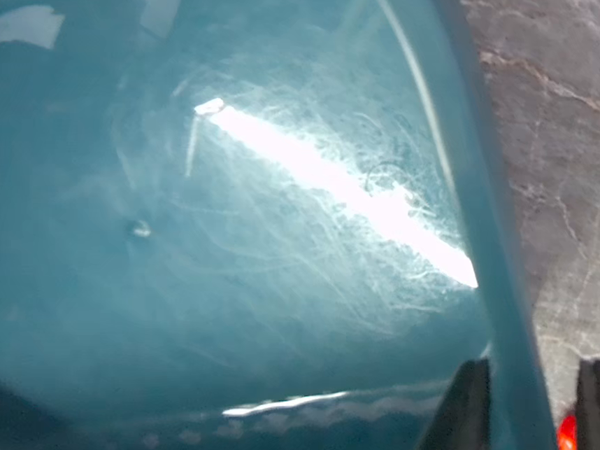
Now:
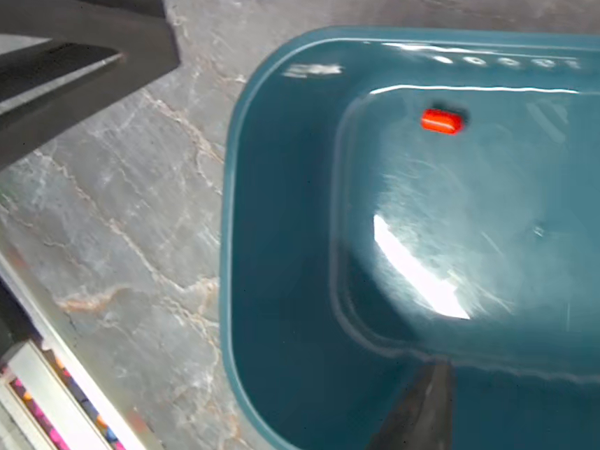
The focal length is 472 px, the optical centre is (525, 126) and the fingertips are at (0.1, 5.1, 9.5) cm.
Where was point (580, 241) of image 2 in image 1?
[199, 230]
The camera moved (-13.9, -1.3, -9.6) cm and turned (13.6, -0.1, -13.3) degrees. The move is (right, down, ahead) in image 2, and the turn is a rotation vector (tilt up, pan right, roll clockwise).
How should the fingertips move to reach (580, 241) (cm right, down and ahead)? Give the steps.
In image 1: (199, 230)
Lens distortion: small
Without the rotation = (199, 230) rotated by (-13.6, 0.1, 13.3) degrees = (150, 269)
Disparity in x = 150 − 580 = -430 px
Pixels from centre = 150 − 525 = -375 px
Depth = (focal length × move right − pixels from centre × move ahead) ÷ disparity = (472 × (-13.9) − (-375) × (-9.6)) ÷ (-430) = (-6560.8 − 3600) ÷ (-430) = -10160.8 ÷ (-430) = 23.6 cm
Right of the camera ≈ 2.8 cm
Down from the camera ≈ 5.4 cm
Offset = (right, down, depth) − fingertips = (2.8, 5.4, 23.6) − (0.1, 5.1, 9.5) = (2.7, 0.3, 14.1) cm
Between the fingers? no
